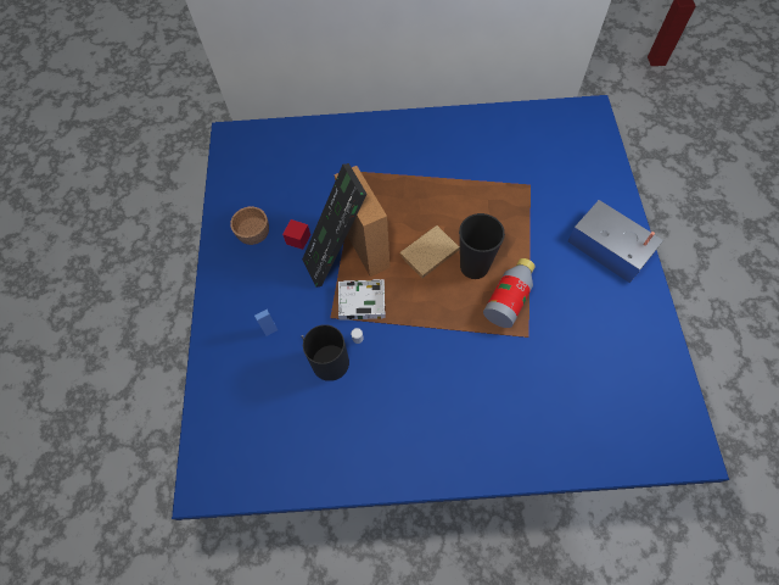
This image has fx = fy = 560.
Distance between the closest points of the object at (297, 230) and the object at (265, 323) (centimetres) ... 15.5
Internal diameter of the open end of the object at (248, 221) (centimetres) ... 6.0
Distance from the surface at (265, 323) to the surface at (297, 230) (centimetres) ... 18.9
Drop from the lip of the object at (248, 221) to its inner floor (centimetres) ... 2.7
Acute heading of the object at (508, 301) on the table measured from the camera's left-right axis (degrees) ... 60
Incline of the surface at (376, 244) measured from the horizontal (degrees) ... 90
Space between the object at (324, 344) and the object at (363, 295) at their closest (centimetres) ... 4.6
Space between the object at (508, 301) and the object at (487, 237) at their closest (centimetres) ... 2.6
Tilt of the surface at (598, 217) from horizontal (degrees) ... 0
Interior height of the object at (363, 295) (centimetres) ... 1.7
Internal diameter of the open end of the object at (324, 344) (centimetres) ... 6.1
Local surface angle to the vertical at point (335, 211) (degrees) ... 27
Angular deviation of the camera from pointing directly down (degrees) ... 26
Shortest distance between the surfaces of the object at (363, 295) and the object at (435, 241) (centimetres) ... 5.8
